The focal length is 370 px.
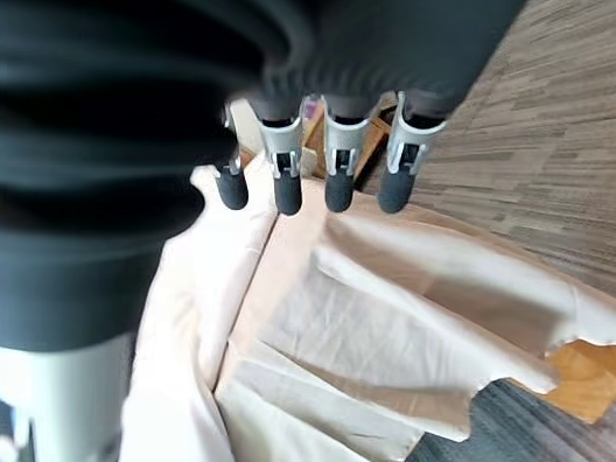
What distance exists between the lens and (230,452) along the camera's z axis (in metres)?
0.41

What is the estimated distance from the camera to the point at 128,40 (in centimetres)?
5.3

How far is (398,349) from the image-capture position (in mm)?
426

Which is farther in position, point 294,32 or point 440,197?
point 440,197

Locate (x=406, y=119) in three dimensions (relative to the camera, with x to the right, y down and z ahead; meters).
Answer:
(0.031, -0.035, 0.123)

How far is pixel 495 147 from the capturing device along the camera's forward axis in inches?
42.08

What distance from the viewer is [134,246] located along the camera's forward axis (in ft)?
0.22

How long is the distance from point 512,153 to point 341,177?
98.8cm

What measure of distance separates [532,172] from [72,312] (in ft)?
3.36

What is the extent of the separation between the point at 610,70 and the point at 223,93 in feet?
3.59

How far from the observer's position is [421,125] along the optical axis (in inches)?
4.86

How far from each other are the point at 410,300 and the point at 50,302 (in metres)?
0.38

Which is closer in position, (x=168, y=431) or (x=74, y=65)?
(x=74, y=65)

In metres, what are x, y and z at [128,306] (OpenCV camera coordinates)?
(-0.046, 0.019, 0.091)

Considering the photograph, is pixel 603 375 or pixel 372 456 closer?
pixel 372 456

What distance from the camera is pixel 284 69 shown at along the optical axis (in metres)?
0.08

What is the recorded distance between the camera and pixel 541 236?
2.592 ft

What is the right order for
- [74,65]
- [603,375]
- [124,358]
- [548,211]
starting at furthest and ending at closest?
[548,211] → [603,375] → [124,358] → [74,65]

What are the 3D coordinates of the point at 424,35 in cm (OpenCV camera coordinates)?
(2.4, -4.1, 8.4)

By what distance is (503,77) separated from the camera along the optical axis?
47.48 inches

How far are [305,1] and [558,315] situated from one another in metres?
0.49

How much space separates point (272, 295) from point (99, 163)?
0.39 metres

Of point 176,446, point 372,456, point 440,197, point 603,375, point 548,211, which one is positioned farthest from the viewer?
point 440,197
